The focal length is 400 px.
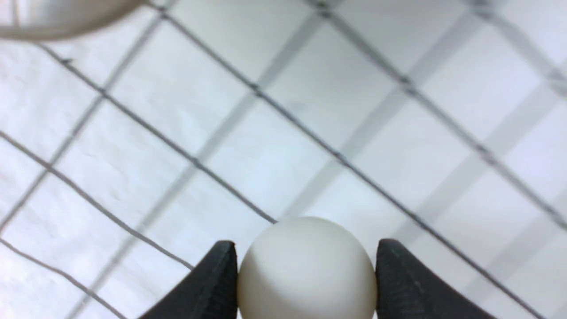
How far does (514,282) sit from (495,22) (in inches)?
4.50

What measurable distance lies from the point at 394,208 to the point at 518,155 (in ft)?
0.18

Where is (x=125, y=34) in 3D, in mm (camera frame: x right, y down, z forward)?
(-63, -50, 153)

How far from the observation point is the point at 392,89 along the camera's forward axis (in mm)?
159

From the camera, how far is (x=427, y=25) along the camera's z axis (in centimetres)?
15.2

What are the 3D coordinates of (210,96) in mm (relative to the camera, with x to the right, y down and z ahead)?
(-32, -28, 159)

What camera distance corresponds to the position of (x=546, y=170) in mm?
170

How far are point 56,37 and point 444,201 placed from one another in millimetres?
169

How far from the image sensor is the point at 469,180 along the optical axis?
17.0cm

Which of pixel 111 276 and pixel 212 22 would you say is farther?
pixel 111 276

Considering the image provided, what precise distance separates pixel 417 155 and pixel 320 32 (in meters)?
0.06

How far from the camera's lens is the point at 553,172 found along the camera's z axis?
0.17 meters

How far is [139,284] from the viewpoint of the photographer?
0.586 feet

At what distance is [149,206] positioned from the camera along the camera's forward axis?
6.70 inches

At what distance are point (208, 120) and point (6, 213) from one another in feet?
0.31

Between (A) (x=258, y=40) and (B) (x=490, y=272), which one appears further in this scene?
(B) (x=490, y=272)

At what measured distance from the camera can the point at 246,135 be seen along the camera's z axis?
163 mm

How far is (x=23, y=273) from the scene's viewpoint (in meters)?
0.18

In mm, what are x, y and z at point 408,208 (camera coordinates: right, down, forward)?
(50, 18, 173)

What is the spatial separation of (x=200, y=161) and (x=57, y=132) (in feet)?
0.19
